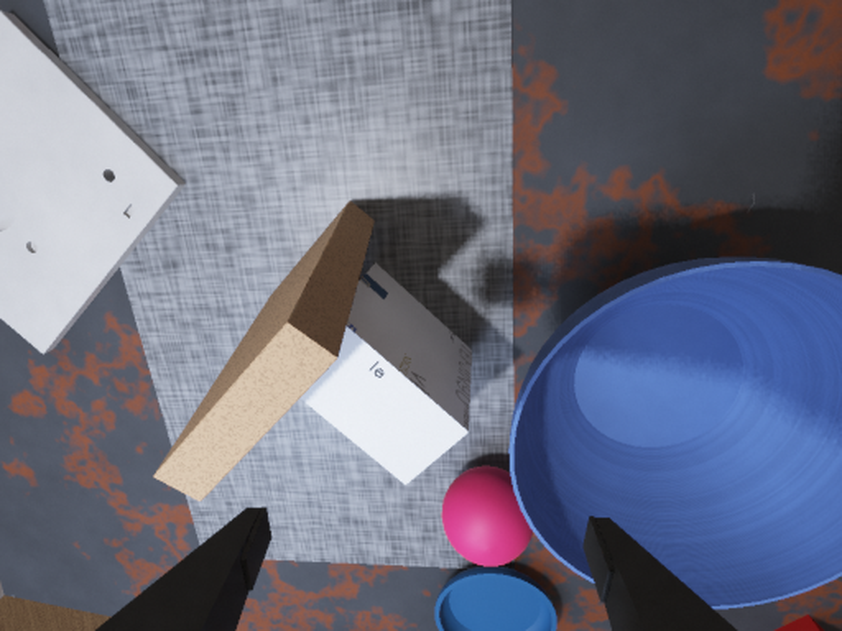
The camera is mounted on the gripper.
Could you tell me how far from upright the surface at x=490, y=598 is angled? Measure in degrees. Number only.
90

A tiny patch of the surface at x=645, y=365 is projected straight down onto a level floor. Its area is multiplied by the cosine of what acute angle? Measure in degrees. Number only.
0

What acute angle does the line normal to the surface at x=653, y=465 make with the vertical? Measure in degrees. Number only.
46

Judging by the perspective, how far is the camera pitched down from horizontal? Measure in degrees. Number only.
69

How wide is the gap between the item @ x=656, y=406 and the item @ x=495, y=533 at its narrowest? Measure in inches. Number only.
1.0

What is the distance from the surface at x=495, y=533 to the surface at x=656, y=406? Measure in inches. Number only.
5.6

